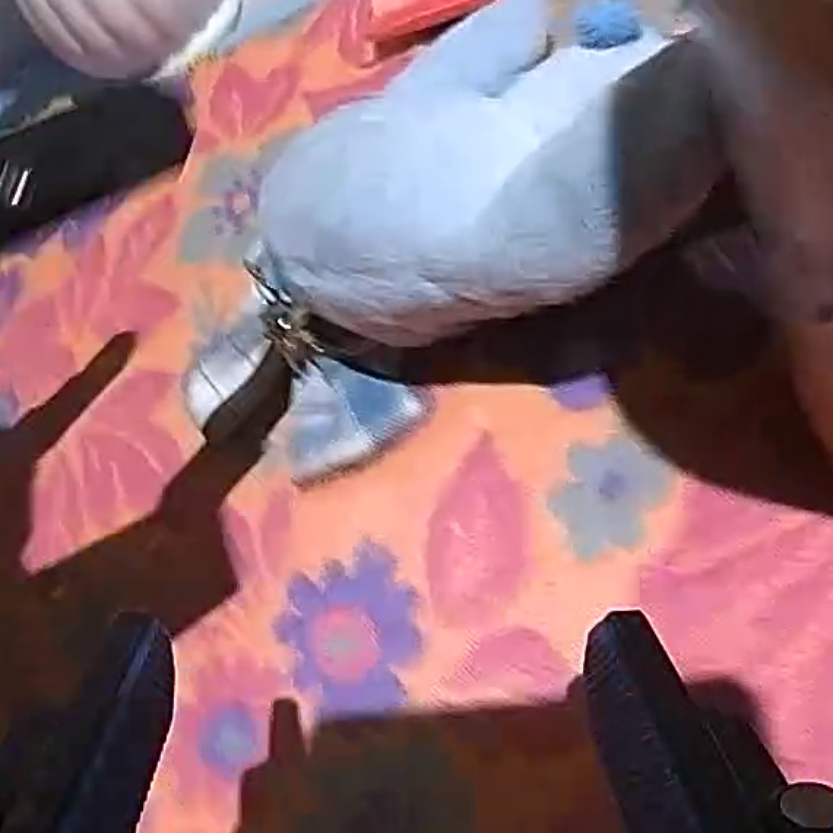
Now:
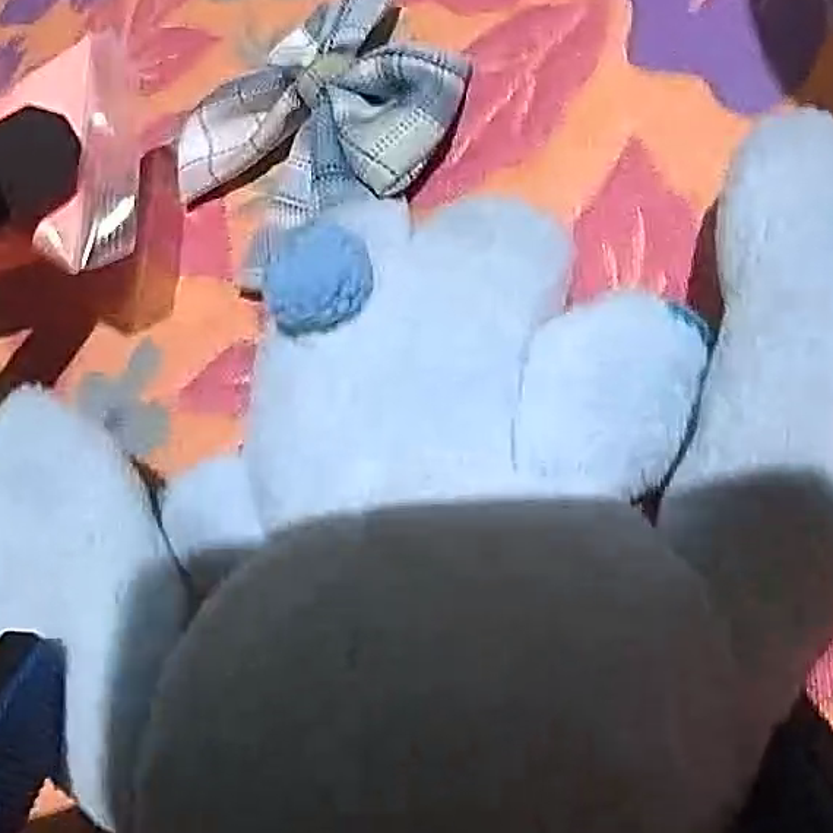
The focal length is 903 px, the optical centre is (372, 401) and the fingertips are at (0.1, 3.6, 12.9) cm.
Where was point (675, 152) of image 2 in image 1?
[514, 444]
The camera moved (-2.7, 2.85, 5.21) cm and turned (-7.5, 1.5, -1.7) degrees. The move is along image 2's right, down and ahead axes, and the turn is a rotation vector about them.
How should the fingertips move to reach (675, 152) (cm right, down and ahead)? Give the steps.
In image 1: (514, 444)
Lens distortion: too large to triangulate
Depth ≈ 15.1 cm
Right of the camera ≈ 5.4 cm
Down from the camera ≈ -4.5 cm
From the fingertips = (right, down, depth) - fingertips = (5.4, -4.5, 15.1) - (0.1, 3.6, 12.9) = (5.3, -8.1, 2.2) cm
Is that point where the fingertips would close? no
